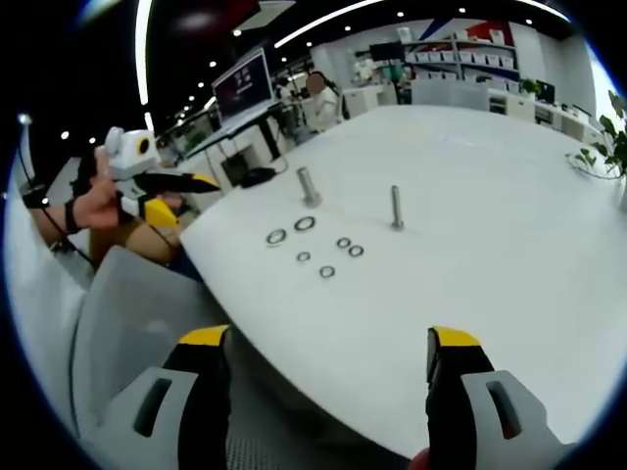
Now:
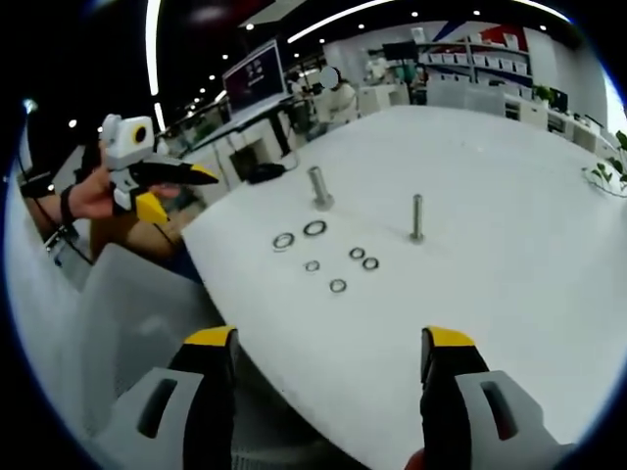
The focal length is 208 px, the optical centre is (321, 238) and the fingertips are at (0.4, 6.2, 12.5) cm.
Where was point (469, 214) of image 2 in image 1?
[449, 203]
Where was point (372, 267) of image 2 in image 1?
[357, 254]
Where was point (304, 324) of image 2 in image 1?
[297, 309]
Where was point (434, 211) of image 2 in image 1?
[416, 203]
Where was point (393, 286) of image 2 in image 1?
[378, 271]
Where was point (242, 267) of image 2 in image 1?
[239, 263]
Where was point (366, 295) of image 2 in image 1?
[353, 279]
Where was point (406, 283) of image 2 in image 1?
[389, 267]
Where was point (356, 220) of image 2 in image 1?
[342, 214]
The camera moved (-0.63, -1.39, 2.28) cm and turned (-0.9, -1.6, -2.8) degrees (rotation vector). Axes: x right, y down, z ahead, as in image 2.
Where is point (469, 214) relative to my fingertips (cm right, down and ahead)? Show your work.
Match in image 1: (449, 203)
Lens distortion: too large to triangulate
Depth ≈ 23.1 cm
Right of the camera ≈ 20.4 cm
Down from the camera ≈ -3.3 cm
From the fingertips = (right, down, depth) − fingertips = (20.4, -3.3, 23.1) − (0.4, 6.2, 12.5) = (20.0, -9.5, 10.6) cm
If I closed now, would that point be between the fingertips? no
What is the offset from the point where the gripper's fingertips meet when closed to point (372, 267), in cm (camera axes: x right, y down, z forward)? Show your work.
Match in image 1: (357, 254)
Lens distortion: small
With the camera's turn undone = (357, 254) rotated by (0.9, 1.6, 2.8) degrees = (362, 253)
Disparity in y = 253 − 267 = -14 px
Pixels from centre = 253 − 238 = 15 px
Depth = (focal length × move down − pixels from centre × move ahead) / disparity = (208 × (-1.39) − 15 × 2.28) / (-14) = (-289.12 − 34.2) / (-14) = -323.32 / (-14) = 23.1 cm
Right of the camera ≈ 5.9 cm
Down from the camera ≈ 3.2 cm
From the fingertips = (right, down, depth) − fingertips = (5.9, 3.2, 23.1) − (0.4, 6.2, 12.5) = (5.5, -3.0, 10.6) cm
If I closed now, would that point be between the fingertips? no
